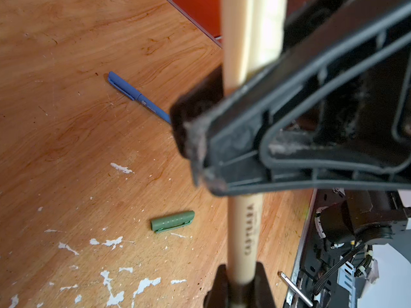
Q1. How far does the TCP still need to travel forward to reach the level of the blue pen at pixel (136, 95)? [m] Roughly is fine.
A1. Approximately 0.30 m.

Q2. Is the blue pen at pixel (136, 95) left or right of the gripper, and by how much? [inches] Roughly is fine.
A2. 6 in to the left.

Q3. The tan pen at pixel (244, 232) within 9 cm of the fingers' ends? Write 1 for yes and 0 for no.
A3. 1

